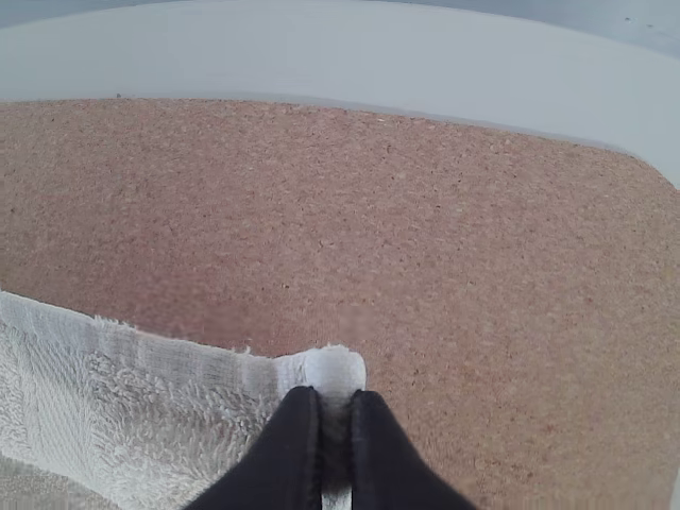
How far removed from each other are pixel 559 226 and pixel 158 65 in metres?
0.176

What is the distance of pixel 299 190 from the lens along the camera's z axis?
0.204 metres

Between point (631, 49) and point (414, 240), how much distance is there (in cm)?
13.6

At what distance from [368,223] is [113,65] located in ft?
0.461

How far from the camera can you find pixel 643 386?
7.08 inches

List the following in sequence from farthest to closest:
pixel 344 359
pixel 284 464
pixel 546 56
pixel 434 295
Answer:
1. pixel 546 56
2. pixel 434 295
3. pixel 344 359
4. pixel 284 464

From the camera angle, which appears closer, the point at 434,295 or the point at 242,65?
the point at 434,295

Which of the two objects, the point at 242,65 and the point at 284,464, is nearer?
the point at 284,464

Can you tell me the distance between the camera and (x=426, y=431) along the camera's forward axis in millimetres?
185

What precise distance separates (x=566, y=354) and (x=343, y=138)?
109mm

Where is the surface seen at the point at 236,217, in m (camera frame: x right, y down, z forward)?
(-0.039, -0.018, 0.204)

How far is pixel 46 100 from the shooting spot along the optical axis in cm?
23.0

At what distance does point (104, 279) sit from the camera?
0.206 m

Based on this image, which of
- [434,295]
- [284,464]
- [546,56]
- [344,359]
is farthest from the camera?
[546,56]

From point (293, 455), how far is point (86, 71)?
231mm

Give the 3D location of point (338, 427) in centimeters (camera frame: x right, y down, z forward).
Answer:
(-0.2, 2.7, 9.7)

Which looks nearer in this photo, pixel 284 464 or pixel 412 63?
pixel 284 464

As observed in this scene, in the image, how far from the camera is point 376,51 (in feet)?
0.714

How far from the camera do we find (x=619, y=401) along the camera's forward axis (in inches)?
7.08

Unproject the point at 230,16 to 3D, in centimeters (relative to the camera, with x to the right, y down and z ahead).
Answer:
(-5.2, -11.0, 23.0)

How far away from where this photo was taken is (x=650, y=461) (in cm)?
17.4

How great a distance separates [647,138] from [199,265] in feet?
0.598

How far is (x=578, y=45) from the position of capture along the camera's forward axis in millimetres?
214
